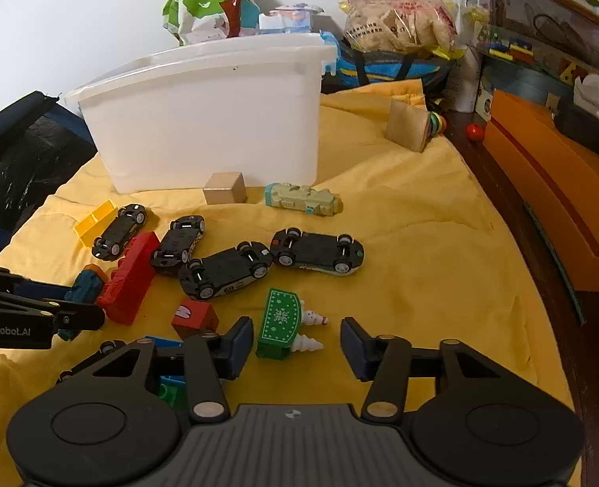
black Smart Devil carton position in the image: black Smart Devil carton not found
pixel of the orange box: [547, 178]
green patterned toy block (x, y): [279, 323]
